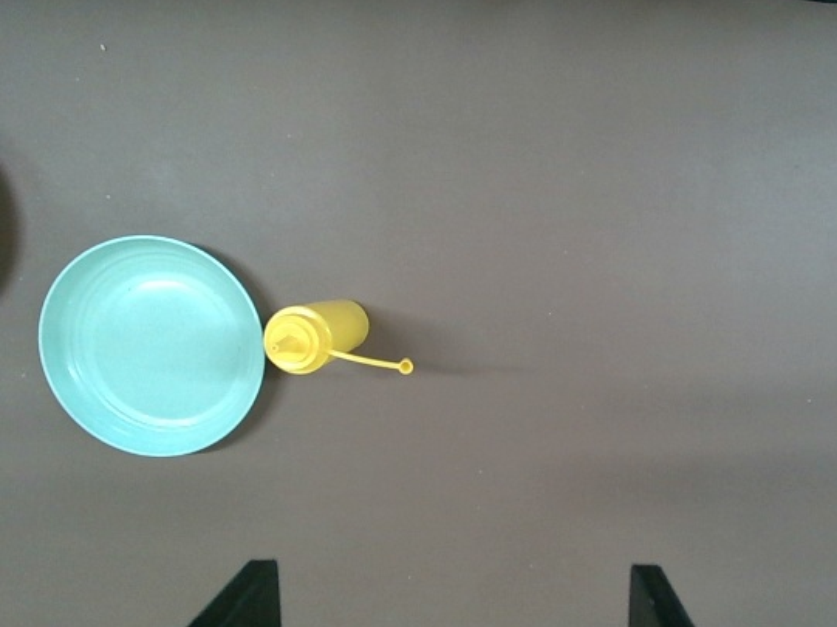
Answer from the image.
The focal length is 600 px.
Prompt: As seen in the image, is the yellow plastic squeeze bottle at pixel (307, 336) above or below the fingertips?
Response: above

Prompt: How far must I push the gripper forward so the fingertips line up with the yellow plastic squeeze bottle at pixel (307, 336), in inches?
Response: 10.0 in

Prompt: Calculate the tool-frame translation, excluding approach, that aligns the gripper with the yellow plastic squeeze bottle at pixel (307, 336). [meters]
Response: 0.118 m to the left, then 0.046 m up

